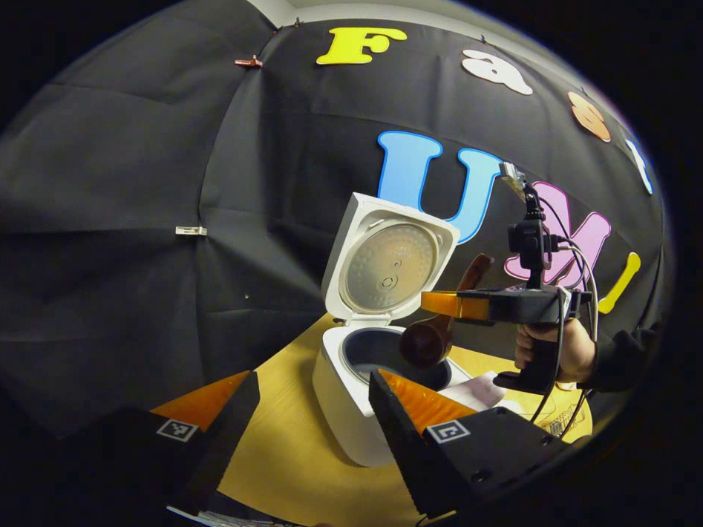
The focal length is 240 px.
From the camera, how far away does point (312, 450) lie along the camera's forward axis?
0.812 ft

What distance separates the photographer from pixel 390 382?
0.125 metres

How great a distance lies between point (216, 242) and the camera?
0.633 meters

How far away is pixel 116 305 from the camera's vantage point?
357 mm

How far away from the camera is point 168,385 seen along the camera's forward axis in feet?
1.623

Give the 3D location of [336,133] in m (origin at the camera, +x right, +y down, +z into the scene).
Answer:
(-0.026, -0.404, 0.565)

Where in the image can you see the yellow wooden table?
(286, 456)

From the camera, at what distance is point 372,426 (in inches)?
8.24

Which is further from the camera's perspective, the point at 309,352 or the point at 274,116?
the point at 274,116

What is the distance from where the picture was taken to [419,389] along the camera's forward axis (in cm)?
11.4

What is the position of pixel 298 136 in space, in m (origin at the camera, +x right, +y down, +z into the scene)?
(-0.137, -0.419, 0.588)

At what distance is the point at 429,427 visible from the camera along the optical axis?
69 mm

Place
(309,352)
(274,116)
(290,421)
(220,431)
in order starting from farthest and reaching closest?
1. (274,116)
2. (309,352)
3. (290,421)
4. (220,431)

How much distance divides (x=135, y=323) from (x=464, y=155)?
0.997 metres

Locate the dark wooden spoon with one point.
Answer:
(431, 338)

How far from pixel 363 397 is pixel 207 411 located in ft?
0.757

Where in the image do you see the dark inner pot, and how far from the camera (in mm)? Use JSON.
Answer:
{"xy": [371, 352], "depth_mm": 444}

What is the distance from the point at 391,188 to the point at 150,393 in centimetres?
100.4

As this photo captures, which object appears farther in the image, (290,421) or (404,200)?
(404,200)

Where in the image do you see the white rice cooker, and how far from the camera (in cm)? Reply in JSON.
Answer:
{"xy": [338, 412], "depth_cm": 27.9}

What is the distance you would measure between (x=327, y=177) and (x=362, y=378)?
1.838ft
